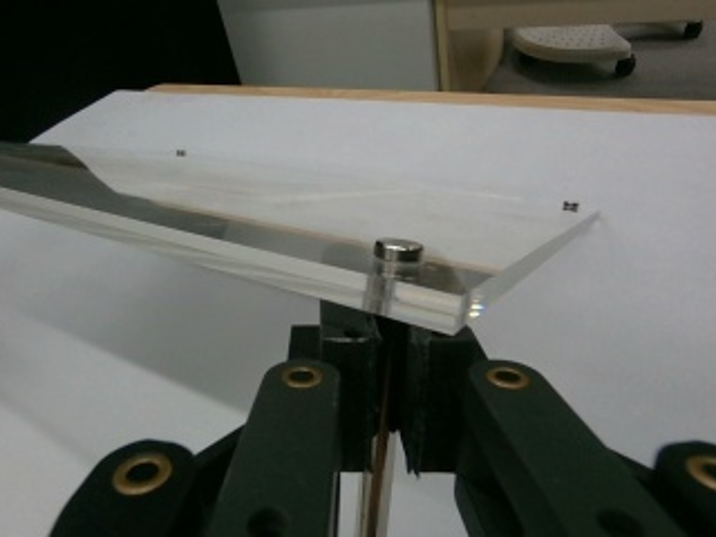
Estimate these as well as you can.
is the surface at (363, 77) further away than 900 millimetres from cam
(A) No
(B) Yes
(B) Yes
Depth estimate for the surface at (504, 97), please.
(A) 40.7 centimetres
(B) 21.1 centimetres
(A) 40.7 centimetres
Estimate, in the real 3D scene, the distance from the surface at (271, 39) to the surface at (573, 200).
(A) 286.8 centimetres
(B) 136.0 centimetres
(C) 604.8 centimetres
(B) 136.0 centimetres
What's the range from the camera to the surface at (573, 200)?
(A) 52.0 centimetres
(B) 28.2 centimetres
(B) 28.2 centimetres
